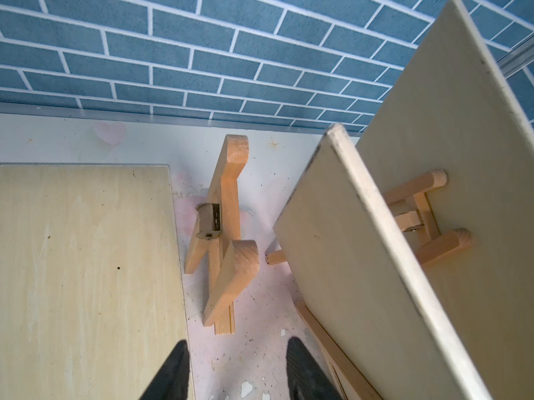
If the end effector travels 5.6 centimeters straight along where it's pointed, does it stop short of the bare easel near (226, 222)? Write 1 for yes and 0 for no. 1
Lateral shift needed to align the end effector with the bare easel near (226, 222)? Left 0.9 centimeters.
